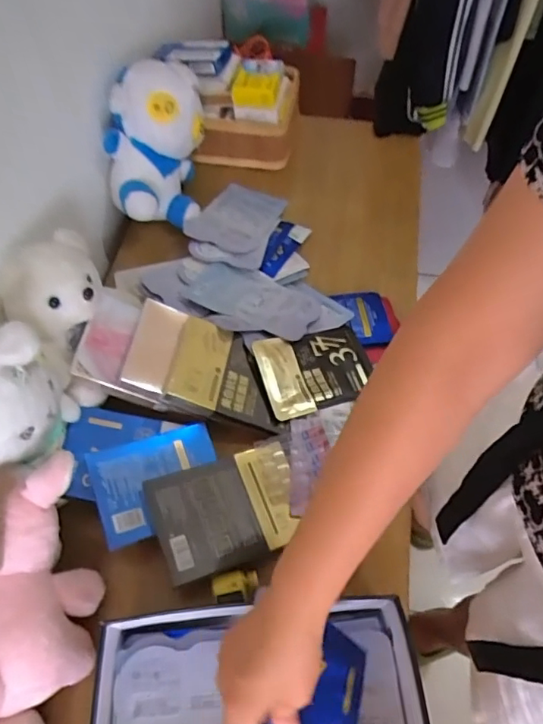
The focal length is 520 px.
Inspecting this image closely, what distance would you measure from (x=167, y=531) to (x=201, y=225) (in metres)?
0.517

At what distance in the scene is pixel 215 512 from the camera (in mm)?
607

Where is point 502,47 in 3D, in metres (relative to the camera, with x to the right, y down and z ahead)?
(0.441, -0.599, 1.010)

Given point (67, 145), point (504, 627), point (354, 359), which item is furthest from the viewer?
point (67, 145)

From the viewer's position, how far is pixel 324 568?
14.03 inches

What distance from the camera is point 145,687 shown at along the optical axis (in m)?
0.495

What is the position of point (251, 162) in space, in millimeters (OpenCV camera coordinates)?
(-38, -379, 1010)

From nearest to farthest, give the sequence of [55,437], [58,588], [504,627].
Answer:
1. [504,627]
2. [58,588]
3. [55,437]

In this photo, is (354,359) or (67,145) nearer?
(354,359)

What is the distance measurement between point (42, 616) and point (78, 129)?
0.698m

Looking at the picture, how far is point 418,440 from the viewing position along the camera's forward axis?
1.130 ft

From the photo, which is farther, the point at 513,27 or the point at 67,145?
the point at 513,27

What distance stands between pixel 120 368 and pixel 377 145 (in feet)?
2.257

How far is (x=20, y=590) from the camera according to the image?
501 mm

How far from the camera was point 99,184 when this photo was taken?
875 mm

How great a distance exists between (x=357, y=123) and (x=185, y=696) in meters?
1.013

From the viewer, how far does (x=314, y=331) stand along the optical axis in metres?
0.771

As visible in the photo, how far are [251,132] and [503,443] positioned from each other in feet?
2.508

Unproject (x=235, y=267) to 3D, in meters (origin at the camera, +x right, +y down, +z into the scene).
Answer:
(-0.057, -0.150, 0.837)

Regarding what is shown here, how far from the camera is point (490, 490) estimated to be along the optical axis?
0.455 metres

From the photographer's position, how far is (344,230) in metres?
0.943

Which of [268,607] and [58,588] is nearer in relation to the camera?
[268,607]

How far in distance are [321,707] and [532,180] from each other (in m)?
0.424
